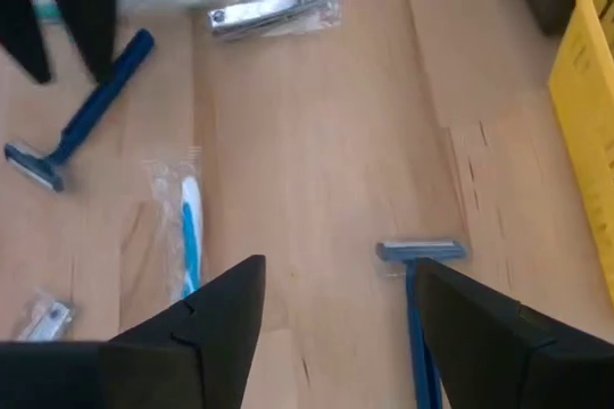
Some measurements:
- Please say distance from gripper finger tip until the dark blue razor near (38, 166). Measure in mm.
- roughly 206 mm
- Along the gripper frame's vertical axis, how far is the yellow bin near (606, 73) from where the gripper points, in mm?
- Shift 54 mm up.
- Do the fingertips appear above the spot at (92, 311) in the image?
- Yes.
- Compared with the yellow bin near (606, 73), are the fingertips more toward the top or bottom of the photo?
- The fingertips are closer to the bottom edge than the yellow bin near (606, 73).
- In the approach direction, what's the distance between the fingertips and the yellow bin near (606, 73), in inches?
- I'd say 2 in.
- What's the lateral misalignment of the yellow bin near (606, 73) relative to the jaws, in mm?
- It comes to 97 mm right.
